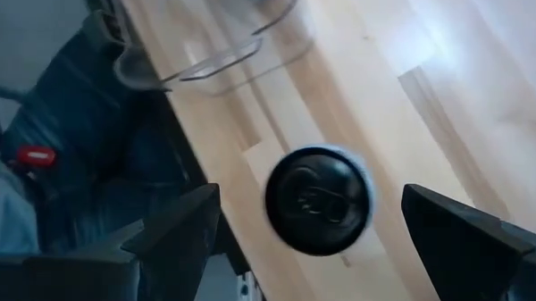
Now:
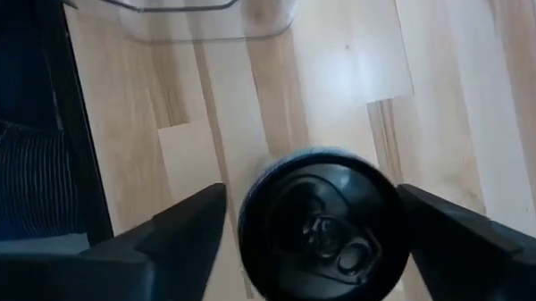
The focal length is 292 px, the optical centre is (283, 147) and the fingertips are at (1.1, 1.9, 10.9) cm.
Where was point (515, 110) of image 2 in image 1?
out of view
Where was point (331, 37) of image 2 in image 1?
[349, 34]
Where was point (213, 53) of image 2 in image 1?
[264, 84]
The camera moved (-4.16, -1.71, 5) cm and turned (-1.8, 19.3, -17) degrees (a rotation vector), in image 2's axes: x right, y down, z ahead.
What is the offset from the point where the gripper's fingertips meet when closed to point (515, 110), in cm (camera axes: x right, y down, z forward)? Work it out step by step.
In image 1: out of view, so can't triangulate
Estimated depth ≈ 25.5 cm
Right of the camera ≈ 20.5 cm
Down from the camera ≈ -3.3 cm
From the fingertips = (right, down, depth) - fingertips = (20.5, -3.3, 25.5) - (1.1, 1.9, 10.9) = (19.4, -5.2, 14.6) cm
Between the fingers? no
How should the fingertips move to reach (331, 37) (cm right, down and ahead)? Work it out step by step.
In image 1: (349, 34)
Lens distortion: small
With the camera's turn undone = (349, 34) rotated by (1.8, -19.3, 17) degrees = (282, 37)
Shift in x = 282 - 331 = -49 px
Pixels from centre = 282 - 283 = -1 px
Depth = (focal length · move right - pixels from centre · move ahead) / shift = (292 · (-4.16) - (-1) · 5) / (-49) = (-1214.72 - (-5)) / (-49) = -1209.72 / (-49) = 24.7 cm
Right of the camera = (x - centre x) · depth / focal length = (331 - 283) · 24.7 / 292 = 4.1 cm
Down from the camera = (y - centre y) · depth / focal length = (37 - 147) · 24.7 / 292 = -9.3 cm
From the fingertips = (right, down, depth) - fingertips = (4.1, -9.3, 24.7) - (1.1, 1.9, 10.9) = (3.0, -11.2, 13.8) cm
Between the fingers? no
